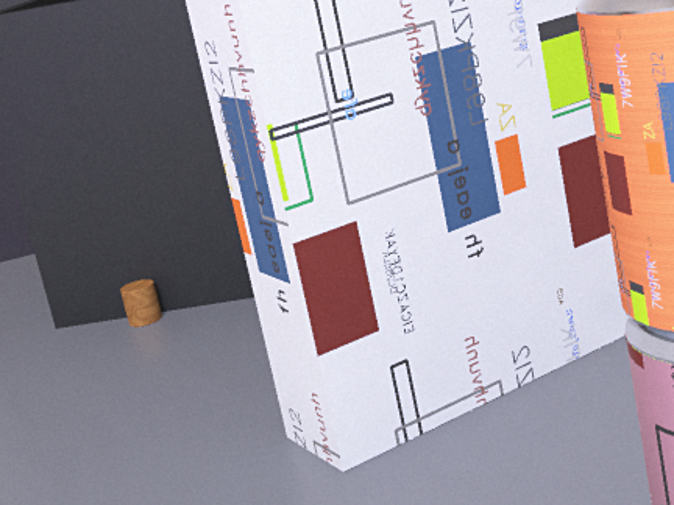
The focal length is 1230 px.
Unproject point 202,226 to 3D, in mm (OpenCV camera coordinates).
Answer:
(-91, -18, 851)

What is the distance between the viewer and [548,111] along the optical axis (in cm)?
61.5

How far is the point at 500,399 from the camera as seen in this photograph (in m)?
0.63

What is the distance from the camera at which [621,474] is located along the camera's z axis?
0.53 m

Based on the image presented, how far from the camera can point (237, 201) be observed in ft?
1.95

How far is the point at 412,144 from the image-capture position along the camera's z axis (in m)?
0.58

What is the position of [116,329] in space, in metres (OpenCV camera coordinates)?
(-0.149, 0.052, 0.860)

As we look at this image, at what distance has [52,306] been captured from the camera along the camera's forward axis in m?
0.88

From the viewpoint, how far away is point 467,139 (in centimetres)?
59.3

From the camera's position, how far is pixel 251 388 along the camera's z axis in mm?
710

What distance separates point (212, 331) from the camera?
0.81 meters

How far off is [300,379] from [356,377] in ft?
0.10

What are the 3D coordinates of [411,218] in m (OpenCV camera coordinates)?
(0.035, -0.016, 0.584)
